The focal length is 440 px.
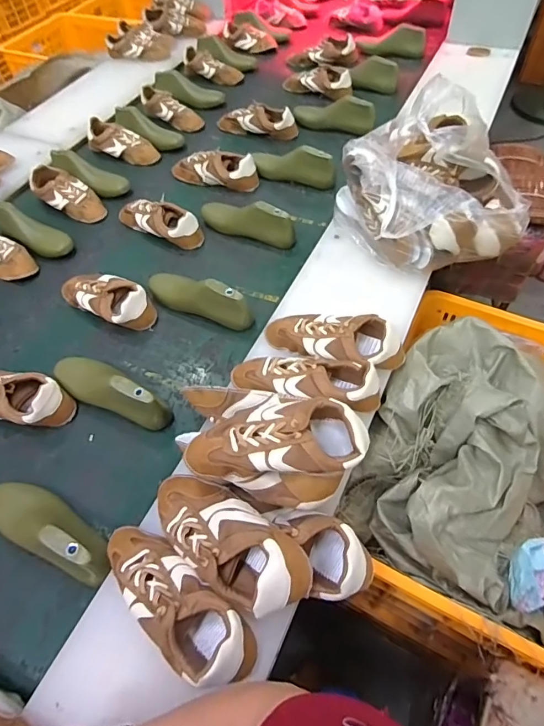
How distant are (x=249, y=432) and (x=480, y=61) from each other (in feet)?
4.974

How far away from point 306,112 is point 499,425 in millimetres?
1043

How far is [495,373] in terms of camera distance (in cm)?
83.1

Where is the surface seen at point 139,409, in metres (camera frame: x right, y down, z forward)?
(-0.216, 0.076, 0.722)

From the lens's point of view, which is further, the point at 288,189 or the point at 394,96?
the point at 394,96

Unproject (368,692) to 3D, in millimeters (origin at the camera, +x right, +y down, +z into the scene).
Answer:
(274, 935, 1261)

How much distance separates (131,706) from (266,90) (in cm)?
167.0

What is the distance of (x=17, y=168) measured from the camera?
1198 millimetres

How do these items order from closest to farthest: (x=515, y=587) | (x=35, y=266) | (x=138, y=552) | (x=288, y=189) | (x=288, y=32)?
1. (x=138, y=552)
2. (x=515, y=587)
3. (x=35, y=266)
4. (x=288, y=189)
5. (x=288, y=32)

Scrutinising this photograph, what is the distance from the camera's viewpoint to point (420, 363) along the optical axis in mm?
740

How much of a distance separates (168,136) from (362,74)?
0.632 m

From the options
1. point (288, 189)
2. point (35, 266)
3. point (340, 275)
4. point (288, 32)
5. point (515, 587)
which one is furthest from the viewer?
point (288, 32)

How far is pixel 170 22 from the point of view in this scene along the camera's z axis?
1629 millimetres

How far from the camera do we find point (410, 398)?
0.728m

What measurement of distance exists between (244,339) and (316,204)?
1.475 ft

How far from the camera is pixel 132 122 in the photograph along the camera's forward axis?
4.188ft

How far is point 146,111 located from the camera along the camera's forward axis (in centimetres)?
140.2

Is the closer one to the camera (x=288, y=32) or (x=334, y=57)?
(x=334, y=57)

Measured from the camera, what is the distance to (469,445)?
29.25 inches

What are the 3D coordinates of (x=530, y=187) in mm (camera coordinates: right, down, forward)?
(740, -503, 1269)

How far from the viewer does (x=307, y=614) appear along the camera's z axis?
3.902 ft

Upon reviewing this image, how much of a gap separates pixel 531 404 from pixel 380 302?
1.047 feet
